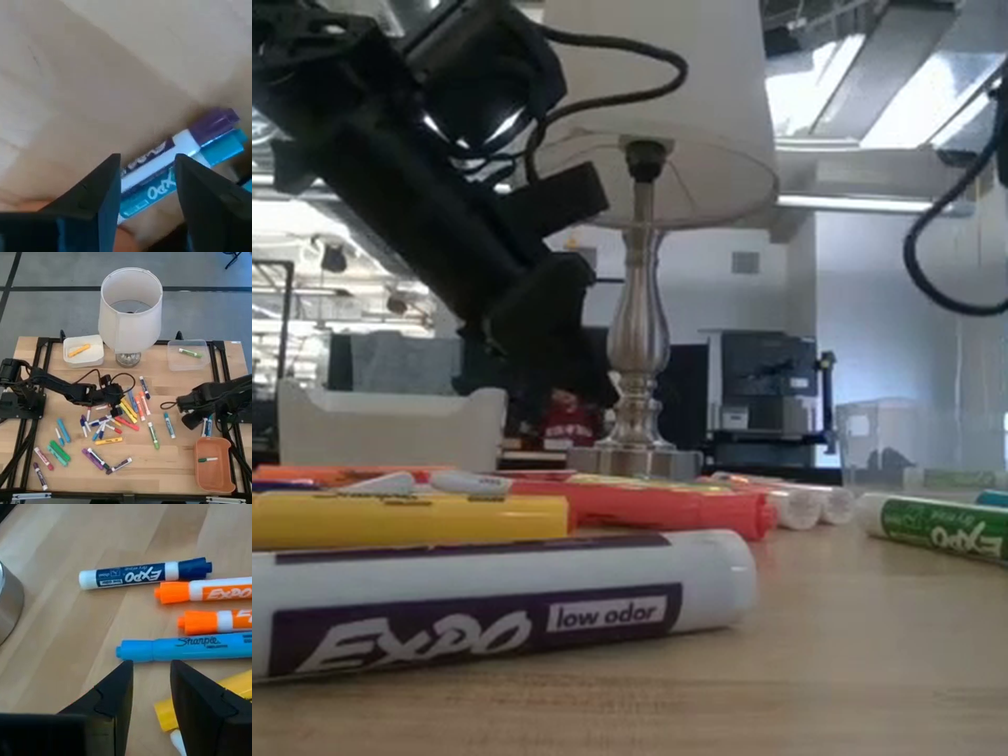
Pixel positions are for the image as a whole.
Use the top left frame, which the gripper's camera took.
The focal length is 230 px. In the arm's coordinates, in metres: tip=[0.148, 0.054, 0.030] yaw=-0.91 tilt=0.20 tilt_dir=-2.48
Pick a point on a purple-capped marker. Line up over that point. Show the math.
Purple-capped marker: pixel (188, 146)
Going straight down, the gripper lands at: (147, 116)
Offset right in the image ≈ 0.027 m
Offset up in the image ≈ -0.014 m
Image right, in the arm's axes = (cos(yaw), sin(yaw)) = (cos(-0.91), sin(-0.91)) = (0.614, -0.790)
Image up, in the arm's axes = (-sin(yaw), cos(yaw)) = (0.790, 0.614)
Move = offset right * image right + offset up * image up = 0.027 * (0.614, -0.790) + (-0.014) * (0.790, 0.614) = (0.006, -0.030) m
Target = tip + move = (0.148, 0.054) + (0.006, -0.030) = (0.154, 0.024) m
Distance to move = sqrt(0.006^2 + (-0.030)^2) = 0.031 m
Lined up before moving (within 0.02 m)? 0.031 >= 0.02, so no
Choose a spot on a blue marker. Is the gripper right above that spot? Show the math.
Blue marker: pixel (219, 148)
Going straight down, the gripper lands at: (147, 116)
Offset right in the image ≈ 0.046 m
Offset up in the image ≈ -0.016 m
Image right, in the arm's axes = (cos(yaw), sin(yaw)) = (cos(-0.91), sin(-0.91)) = (0.614, -0.790)
Image up, in the arm's axes = (-sin(yaw), cos(yaw)) = (0.790, 0.614)
Move = offset right * image right + offset up * image up = 0.046 * (0.614, -0.790) + (-0.016) * (0.790, 0.614) = (0.016, -0.046) m
Target = tip + move = (0.148, 0.054) + (0.016, -0.046) = (0.164, 0.008) m
Distance to move = sqrt(0.016^2 + (-0.046)^2) = 0.049 m
Lined up (within 0.02 m)? 0.049 >= 0.02, so no
